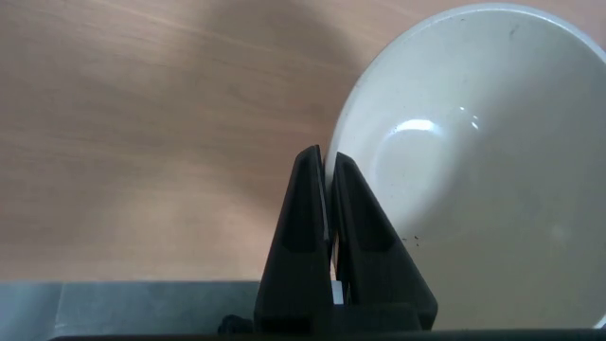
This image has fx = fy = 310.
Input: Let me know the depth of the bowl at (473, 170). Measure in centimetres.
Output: About 20.5cm
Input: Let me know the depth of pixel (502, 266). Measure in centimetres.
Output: About 18.4cm
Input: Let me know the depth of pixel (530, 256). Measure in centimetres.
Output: About 18.1cm
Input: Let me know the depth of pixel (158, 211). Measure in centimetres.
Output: About 13.6cm
